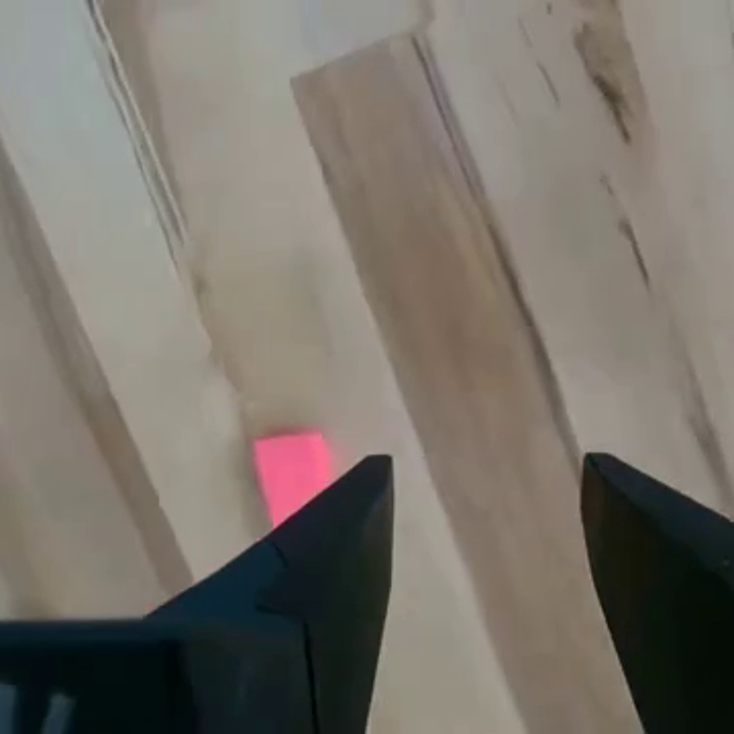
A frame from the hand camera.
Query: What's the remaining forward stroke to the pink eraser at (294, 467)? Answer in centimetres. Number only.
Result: 7.9
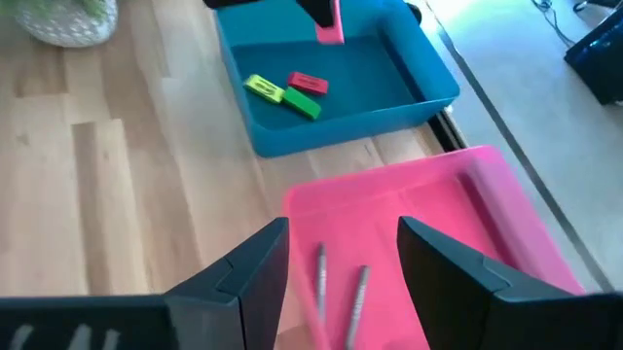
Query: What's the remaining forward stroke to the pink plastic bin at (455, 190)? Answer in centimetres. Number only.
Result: 27.2
